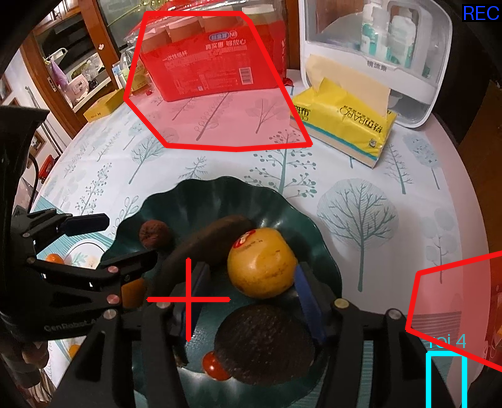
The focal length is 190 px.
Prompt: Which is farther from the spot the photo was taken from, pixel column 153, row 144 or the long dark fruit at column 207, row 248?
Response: pixel column 153, row 144

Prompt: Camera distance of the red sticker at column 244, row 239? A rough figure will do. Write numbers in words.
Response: thirteen centimetres

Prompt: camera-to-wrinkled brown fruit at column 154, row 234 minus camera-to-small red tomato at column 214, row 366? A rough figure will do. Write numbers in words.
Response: six centimetres

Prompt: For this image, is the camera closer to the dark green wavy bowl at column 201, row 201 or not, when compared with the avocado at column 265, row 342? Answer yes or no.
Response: no

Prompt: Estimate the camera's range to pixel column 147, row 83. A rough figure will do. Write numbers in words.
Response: forty-two centimetres

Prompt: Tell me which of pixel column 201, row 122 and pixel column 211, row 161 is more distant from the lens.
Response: pixel column 201, row 122

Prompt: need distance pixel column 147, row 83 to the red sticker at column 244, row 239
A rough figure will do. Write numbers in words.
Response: sixty-one centimetres

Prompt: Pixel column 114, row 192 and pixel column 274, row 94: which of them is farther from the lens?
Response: pixel column 274, row 94

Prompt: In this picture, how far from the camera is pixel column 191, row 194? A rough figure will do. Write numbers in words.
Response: nineteen centimetres

